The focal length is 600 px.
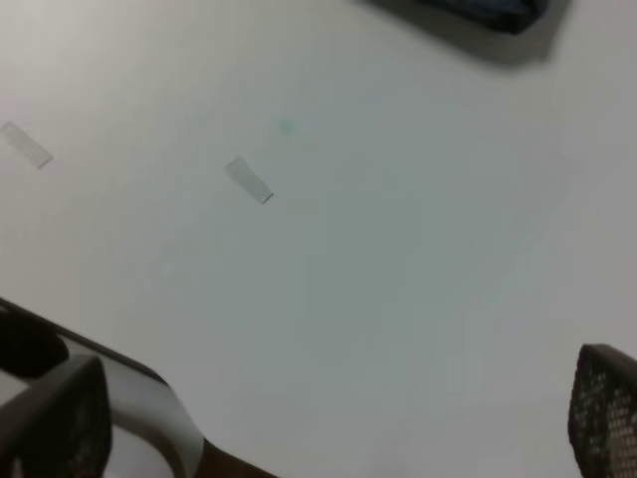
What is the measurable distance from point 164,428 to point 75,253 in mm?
108

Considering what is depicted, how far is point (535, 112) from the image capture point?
1.175ft

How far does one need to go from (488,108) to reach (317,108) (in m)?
0.100

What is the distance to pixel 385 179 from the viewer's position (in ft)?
1.148

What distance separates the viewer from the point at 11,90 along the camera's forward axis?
13.10 inches

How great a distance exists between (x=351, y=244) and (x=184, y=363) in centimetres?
11.5

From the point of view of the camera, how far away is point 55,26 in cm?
33.4

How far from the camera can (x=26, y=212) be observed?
333 mm

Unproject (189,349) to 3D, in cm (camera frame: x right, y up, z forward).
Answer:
(-7.3, -6.0, 33.9)

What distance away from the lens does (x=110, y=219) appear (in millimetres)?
336

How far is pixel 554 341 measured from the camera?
0.356m

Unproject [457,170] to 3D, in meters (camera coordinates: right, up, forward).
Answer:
(0.079, 0.041, 0.354)

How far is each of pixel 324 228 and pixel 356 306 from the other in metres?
0.048

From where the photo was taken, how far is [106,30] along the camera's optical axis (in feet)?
1.105

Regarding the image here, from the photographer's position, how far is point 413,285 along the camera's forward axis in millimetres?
350

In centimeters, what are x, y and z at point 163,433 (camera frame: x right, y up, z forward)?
(-8.6, -10.6, 33.6)

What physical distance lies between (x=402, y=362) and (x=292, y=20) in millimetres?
205

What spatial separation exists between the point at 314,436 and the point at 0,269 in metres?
0.195
